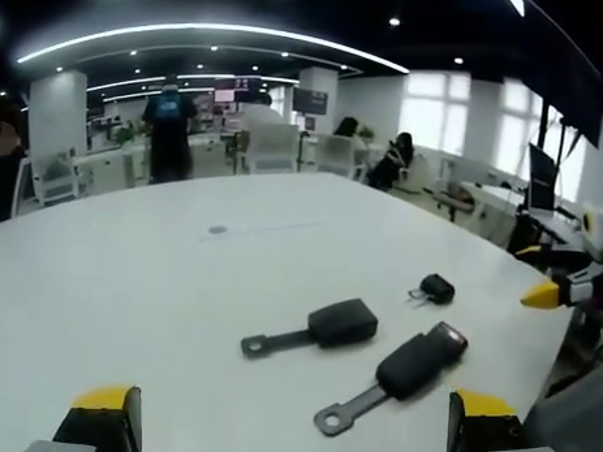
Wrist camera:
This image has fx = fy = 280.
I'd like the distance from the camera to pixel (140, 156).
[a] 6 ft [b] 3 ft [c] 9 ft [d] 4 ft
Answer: [c]
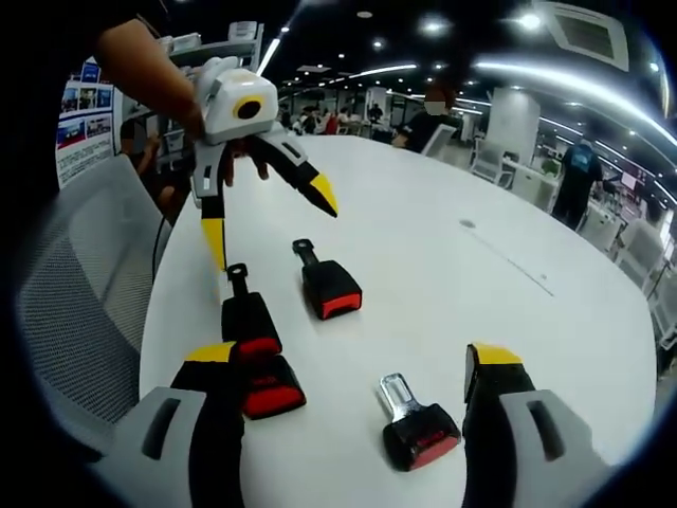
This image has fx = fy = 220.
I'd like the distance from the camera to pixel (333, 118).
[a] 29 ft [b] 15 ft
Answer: [b]
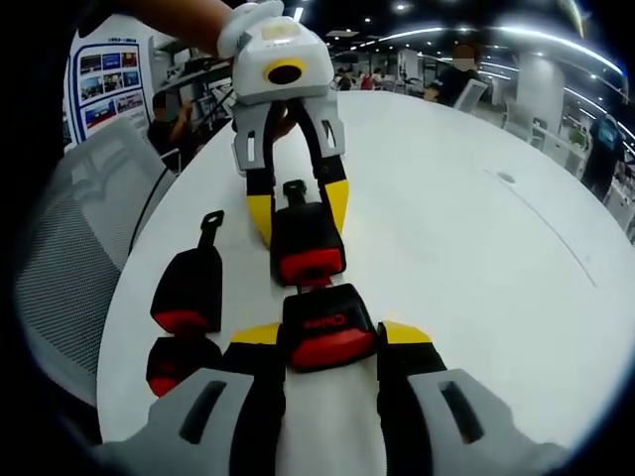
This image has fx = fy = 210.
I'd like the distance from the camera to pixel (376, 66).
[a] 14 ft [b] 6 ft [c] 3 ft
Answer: [a]
